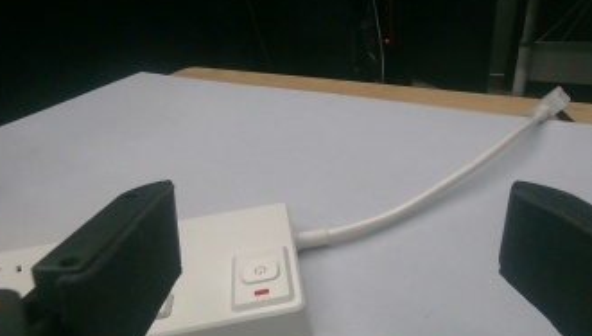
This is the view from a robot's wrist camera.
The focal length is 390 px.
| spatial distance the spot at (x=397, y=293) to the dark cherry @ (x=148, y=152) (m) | Dark cherry not visible |
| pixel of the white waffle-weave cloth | No white waffle-weave cloth visible |
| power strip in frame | Yes |
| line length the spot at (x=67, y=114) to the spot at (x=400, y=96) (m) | 0.44 |
